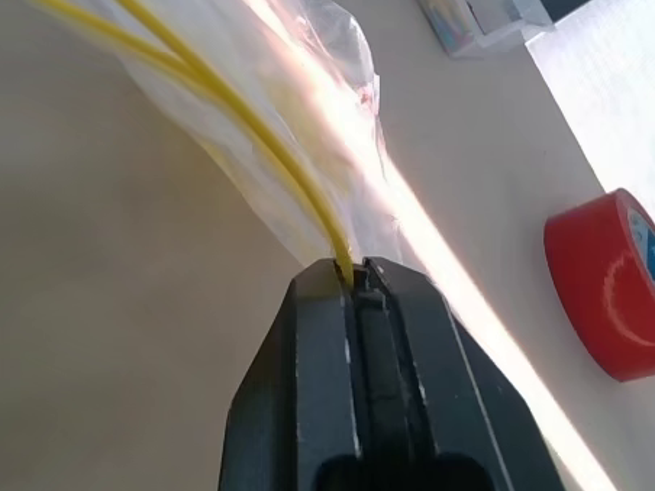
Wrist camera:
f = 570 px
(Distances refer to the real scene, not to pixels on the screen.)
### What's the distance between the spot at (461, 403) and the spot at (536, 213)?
324 mm.

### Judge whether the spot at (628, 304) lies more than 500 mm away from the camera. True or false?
False.

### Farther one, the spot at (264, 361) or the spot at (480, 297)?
The spot at (480, 297).

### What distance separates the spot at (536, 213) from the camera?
365 mm.

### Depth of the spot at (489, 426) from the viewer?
63 mm.

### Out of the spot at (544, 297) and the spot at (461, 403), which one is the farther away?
The spot at (544, 297).

